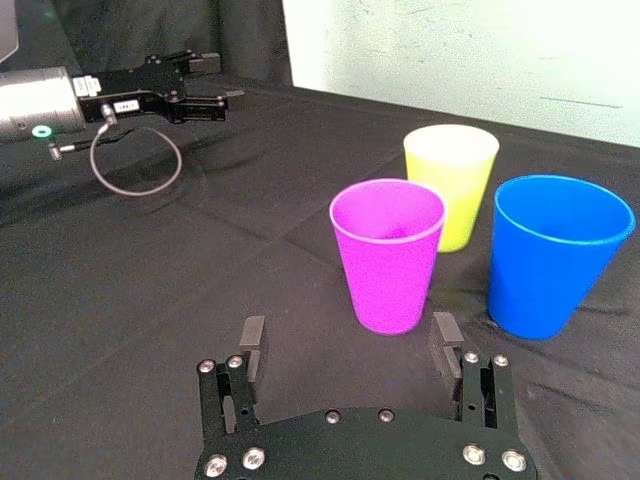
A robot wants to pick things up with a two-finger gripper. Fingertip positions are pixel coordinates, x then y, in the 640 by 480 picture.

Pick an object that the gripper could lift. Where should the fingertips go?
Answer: [[316, 246], [461, 246]]

